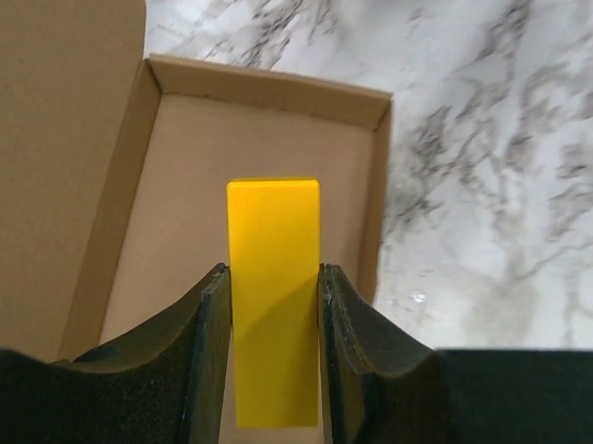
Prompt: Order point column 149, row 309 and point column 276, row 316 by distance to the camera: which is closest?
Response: point column 276, row 316

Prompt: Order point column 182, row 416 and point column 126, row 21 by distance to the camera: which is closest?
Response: point column 182, row 416

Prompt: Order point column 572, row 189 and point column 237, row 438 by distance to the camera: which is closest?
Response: point column 237, row 438

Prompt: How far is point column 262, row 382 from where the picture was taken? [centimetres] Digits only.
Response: 14.3

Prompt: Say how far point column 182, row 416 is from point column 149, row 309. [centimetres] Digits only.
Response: 14.9

